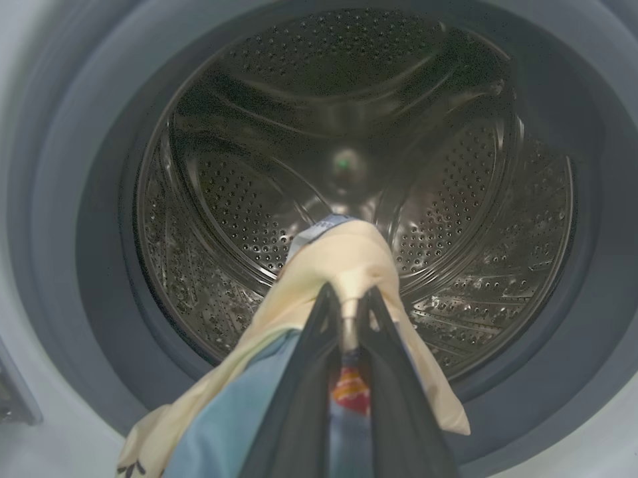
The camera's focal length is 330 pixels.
For this image, is the camera closer to the point at (x=23, y=74) or not, when compared with the point at (x=136, y=311)? True or false?
Answer: true
For this image, is the camera closer to the point at (x=403, y=220) or not, when compared with the point at (x=507, y=449)? True or false?
Answer: false
For this image, is the camera closer to the point at (x=43, y=310) or not, when compared with the point at (x=112, y=37)? True or false?
Answer: false
Tell me how far into the scene the point at (x=557, y=436) sits, measured from the camera. (in millimetres)
Answer: 190 mm
Distance between the point at (x=557, y=436) and the point at (x=136, y=311) please
(in millimetres)
Answer: 274 mm
